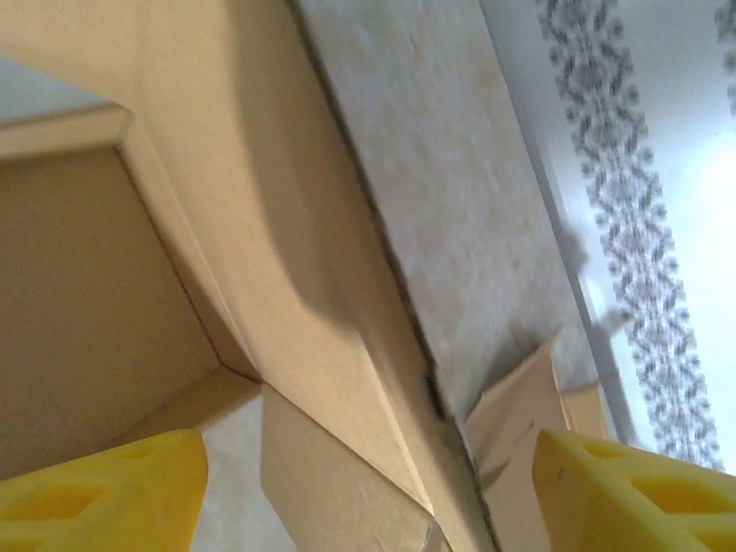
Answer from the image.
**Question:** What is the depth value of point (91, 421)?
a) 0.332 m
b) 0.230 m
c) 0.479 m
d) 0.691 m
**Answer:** b

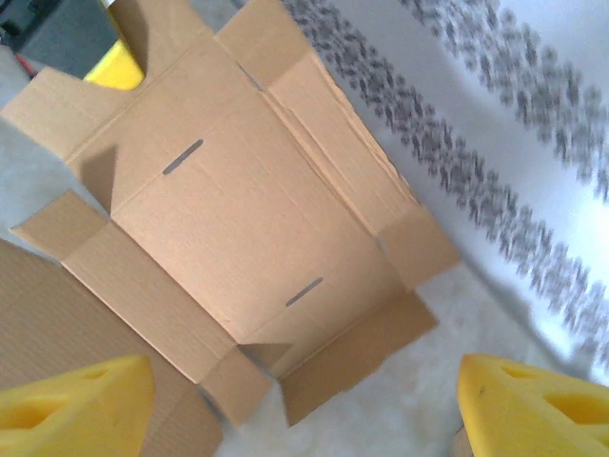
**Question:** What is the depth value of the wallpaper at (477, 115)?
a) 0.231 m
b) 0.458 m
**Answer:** b

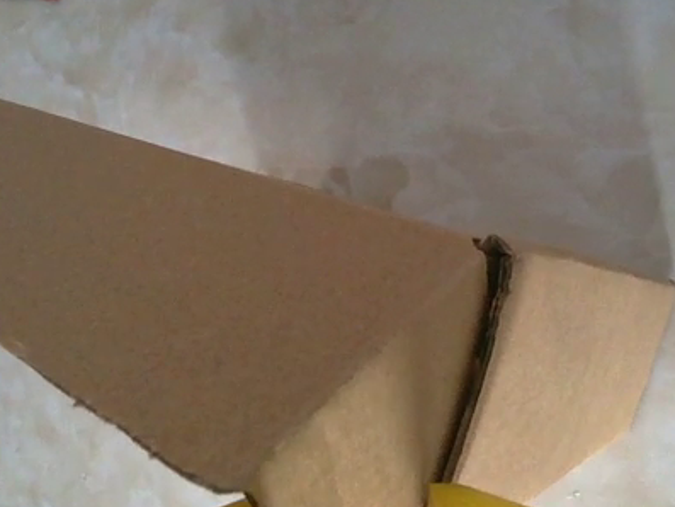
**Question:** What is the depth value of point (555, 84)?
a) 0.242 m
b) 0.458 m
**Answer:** a

